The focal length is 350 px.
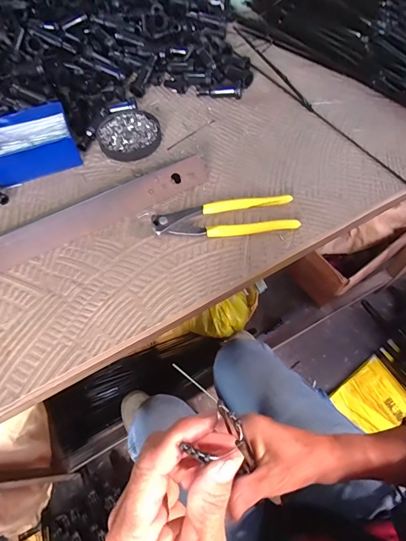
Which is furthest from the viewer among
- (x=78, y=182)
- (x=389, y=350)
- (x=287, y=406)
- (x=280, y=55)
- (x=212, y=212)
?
(x=389, y=350)

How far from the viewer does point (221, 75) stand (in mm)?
537

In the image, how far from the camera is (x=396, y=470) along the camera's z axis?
305 millimetres

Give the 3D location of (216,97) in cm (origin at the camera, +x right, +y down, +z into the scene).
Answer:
(2.0, -26.3, 53.1)

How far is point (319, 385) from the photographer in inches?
42.15

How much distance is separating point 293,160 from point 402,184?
0.137 metres

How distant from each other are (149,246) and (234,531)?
0.357 m

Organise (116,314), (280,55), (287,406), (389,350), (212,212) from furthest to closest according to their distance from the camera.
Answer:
(389,350) > (280,55) > (287,406) > (212,212) > (116,314)

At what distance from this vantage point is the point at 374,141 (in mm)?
475

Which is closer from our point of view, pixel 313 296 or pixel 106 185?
pixel 106 185

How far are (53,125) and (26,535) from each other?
102.3cm

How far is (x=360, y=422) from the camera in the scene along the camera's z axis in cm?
101.3

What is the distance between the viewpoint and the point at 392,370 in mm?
1106

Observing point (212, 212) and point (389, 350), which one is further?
point (389, 350)

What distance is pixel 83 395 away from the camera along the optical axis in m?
1.043

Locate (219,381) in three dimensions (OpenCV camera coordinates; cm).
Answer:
(2.7, 18.2, 57.3)

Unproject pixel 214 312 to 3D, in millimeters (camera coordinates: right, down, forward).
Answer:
(37, 131, 1095)

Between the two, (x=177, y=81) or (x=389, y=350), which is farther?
(x=389, y=350)

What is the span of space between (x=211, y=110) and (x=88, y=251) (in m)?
0.282

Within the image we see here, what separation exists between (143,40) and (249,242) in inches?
15.16

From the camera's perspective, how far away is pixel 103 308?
1.206ft

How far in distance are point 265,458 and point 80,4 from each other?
0.664 m

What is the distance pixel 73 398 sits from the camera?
102.9cm
